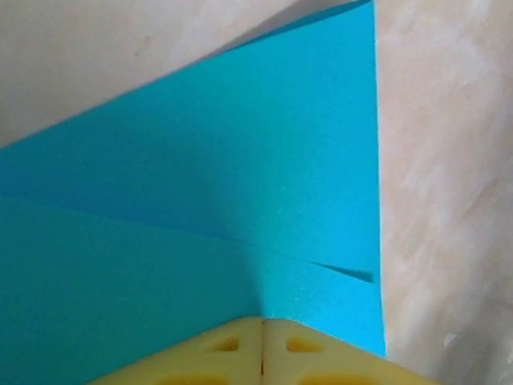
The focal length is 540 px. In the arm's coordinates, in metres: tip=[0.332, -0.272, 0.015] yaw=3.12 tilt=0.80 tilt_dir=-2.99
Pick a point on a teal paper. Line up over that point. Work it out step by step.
Teal paper: at (249, 147)
Going straight down, the gripper lands at: (255, 341)
Gap right in the image ≈ -0.004 m
Gap up in the image ≈ 0.038 m
Image right, in the arm's axes = (cos(yaw), sin(yaw)) = (cos(3.12), sin(3.12)) = (-1.000, 0.022)
Image up, in the arm's axes = (-sin(yaw), cos(yaw)) = (-0.022, -1.000)
Move = gap right · image right + gap up · image up = -0.004 · (-1.000, 0.022) + 0.038 · (-0.022, -1.000) = (0.003, -0.038) m
New position = tip + move = (0.332, -0.272) + (0.003, -0.038) = (0.335, -0.310) m
Distance to move = √(0.003² + (-0.038)²) = 0.038 m
Lined up before moving (within 0.02 m)? 0.038 ≥ 0.02, so no
